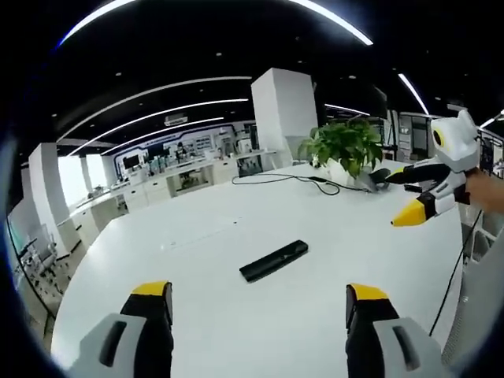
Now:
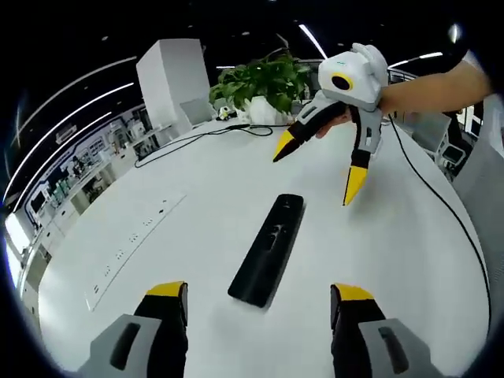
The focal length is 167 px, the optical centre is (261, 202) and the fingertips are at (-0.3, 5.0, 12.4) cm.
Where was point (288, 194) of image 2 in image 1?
[302, 241]
